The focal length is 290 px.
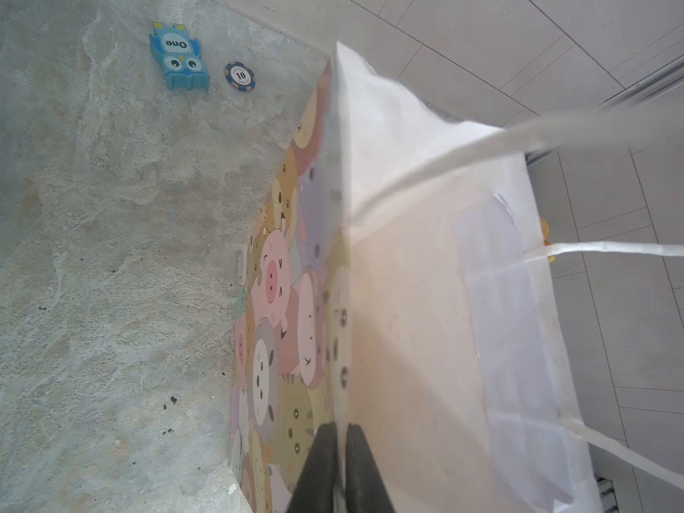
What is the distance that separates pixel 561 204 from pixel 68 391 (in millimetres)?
1014

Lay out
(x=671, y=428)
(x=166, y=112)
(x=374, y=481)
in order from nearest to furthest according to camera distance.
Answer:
(x=374, y=481) → (x=166, y=112) → (x=671, y=428)

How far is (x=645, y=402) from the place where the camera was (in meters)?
0.575

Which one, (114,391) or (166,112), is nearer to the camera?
(114,391)

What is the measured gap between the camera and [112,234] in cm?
28.3

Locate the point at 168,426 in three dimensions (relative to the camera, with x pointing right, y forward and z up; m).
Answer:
(-0.163, 0.263, -0.150)

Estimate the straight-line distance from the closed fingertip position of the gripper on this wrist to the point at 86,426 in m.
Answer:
0.273

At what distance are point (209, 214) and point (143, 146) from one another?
0.094 meters

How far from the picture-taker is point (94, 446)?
23.7 centimetres

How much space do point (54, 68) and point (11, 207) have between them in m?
0.145

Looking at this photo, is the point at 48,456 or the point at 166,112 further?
the point at 166,112

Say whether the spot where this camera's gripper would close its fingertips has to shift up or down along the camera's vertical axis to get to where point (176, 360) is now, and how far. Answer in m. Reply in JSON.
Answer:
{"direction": "down", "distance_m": 0.042}

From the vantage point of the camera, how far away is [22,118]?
0.274 meters

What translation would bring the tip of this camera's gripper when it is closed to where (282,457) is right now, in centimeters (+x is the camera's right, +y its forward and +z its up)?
(-2.5, 3.2, -2.8)

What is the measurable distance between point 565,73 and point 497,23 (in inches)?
8.05

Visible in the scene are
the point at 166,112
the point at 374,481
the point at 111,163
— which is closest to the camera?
the point at 374,481

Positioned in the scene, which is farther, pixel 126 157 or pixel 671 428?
pixel 671 428

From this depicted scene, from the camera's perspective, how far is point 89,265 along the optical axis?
0.268 meters

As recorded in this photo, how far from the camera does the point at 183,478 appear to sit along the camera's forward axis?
25.8 cm

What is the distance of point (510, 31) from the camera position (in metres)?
0.526

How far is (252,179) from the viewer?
1.207ft

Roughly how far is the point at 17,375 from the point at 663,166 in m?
1.080

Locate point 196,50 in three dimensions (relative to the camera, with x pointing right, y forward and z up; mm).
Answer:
(-179, 362, 236)

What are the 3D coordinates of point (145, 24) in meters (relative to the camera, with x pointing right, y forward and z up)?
(-0.236, 0.355, 0.260)

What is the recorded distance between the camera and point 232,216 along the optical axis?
344 mm

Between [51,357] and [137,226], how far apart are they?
5.01 inches

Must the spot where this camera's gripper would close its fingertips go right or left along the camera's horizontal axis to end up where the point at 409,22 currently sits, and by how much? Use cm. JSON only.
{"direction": "right", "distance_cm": 11.7}
